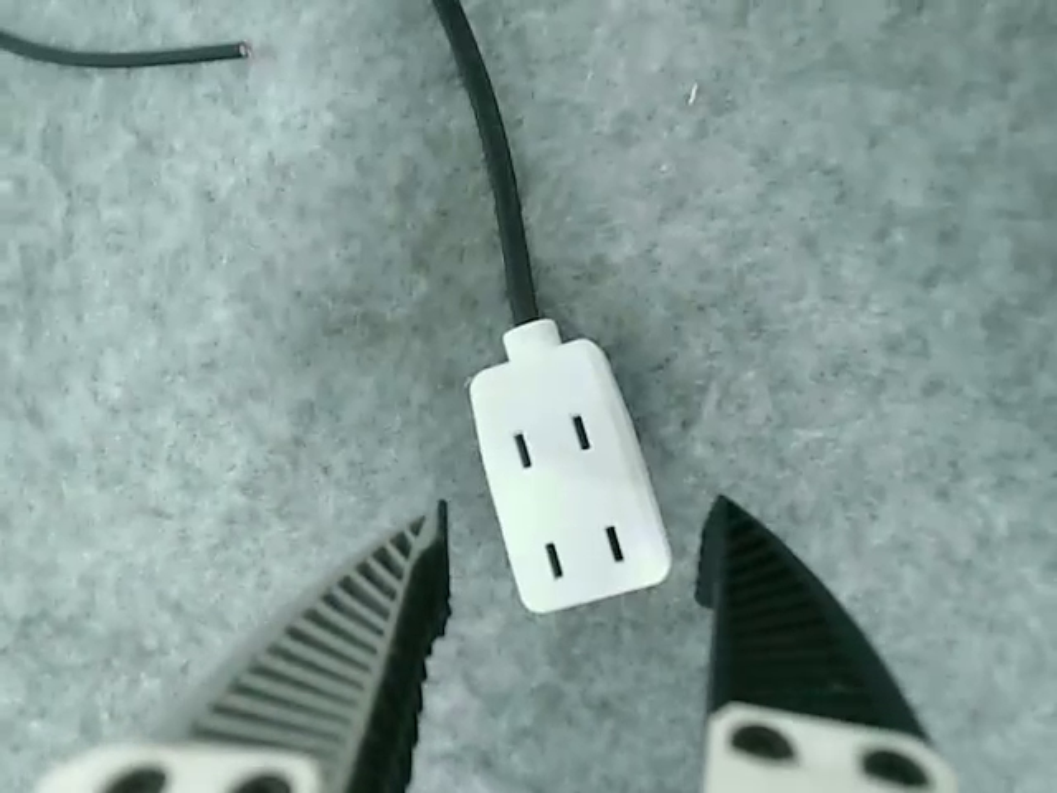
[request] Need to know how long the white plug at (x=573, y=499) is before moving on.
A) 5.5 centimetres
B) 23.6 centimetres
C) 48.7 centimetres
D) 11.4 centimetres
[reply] A
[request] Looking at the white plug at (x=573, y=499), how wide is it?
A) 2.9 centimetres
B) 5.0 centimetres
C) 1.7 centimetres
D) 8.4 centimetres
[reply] A
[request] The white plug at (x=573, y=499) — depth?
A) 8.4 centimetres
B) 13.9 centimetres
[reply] B
